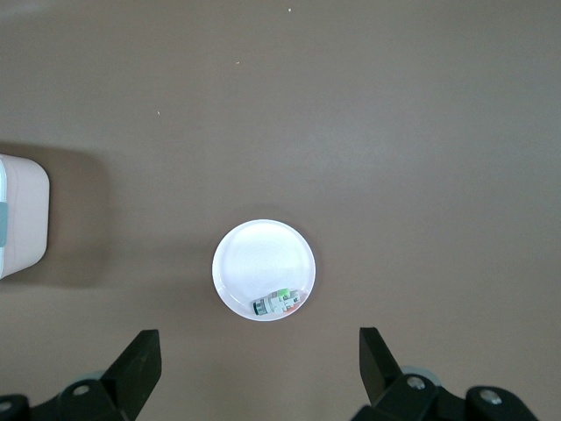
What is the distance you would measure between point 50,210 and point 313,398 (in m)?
0.603

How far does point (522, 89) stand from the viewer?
596mm

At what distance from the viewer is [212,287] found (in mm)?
626

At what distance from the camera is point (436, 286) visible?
62.2 centimetres

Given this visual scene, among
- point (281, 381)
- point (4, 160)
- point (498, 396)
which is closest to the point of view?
point (498, 396)

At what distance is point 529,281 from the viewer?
61.9cm

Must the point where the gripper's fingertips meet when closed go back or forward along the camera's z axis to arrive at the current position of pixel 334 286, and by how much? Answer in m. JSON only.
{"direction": "forward", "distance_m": 0.460}

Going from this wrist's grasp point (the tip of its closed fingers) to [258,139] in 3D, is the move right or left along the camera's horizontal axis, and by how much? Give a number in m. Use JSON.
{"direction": "left", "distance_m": 0.033}

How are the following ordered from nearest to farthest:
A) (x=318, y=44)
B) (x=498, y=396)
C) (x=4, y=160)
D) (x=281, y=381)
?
(x=498, y=396), (x=4, y=160), (x=318, y=44), (x=281, y=381)

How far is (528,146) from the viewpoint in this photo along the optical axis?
60.3 cm

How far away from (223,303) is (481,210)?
0.502 meters

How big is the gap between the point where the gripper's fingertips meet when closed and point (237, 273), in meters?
0.467

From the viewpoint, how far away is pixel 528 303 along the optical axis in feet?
2.041

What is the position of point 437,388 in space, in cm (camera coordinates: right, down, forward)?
(4.7, 5.4, 10.2)

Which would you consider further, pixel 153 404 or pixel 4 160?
pixel 153 404

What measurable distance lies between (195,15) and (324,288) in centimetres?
54.1

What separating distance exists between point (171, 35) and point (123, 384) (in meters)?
0.624

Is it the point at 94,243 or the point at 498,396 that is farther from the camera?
the point at 94,243

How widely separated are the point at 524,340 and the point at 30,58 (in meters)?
1.039

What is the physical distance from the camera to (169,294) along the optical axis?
62.7 cm

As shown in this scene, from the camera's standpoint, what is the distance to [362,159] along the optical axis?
607 mm

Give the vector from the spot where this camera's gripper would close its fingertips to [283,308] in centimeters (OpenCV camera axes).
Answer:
(1.3, 11.0, 43.2)

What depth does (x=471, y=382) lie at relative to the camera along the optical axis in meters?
0.633

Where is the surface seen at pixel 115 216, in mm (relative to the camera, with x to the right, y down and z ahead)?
(-306, 8, 618)

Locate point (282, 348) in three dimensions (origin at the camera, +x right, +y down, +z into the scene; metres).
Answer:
(0.000, 0.255, 0.632)

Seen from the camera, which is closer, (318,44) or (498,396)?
(498,396)

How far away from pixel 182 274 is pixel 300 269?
0.710ft
